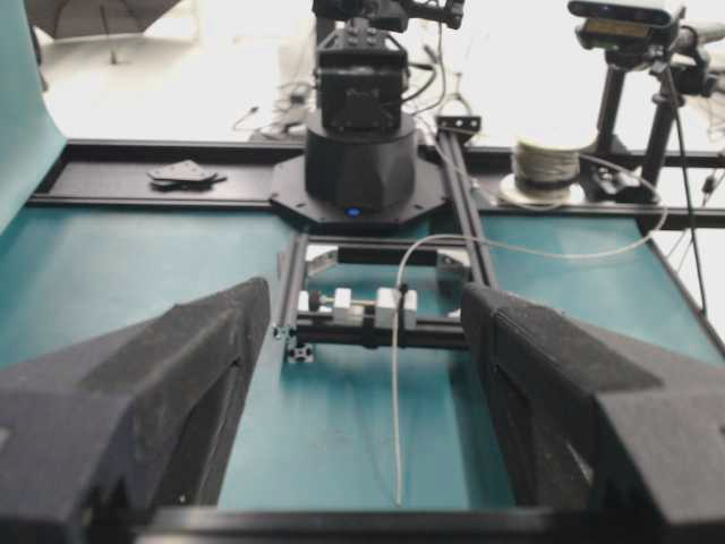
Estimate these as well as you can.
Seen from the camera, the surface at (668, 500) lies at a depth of 0.086m.
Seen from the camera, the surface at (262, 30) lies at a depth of 4.087m.
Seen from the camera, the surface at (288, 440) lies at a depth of 0.512m.
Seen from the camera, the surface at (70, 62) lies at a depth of 3.522m.
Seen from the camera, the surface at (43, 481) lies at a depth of 0.088m.
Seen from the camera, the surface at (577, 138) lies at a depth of 0.835m.
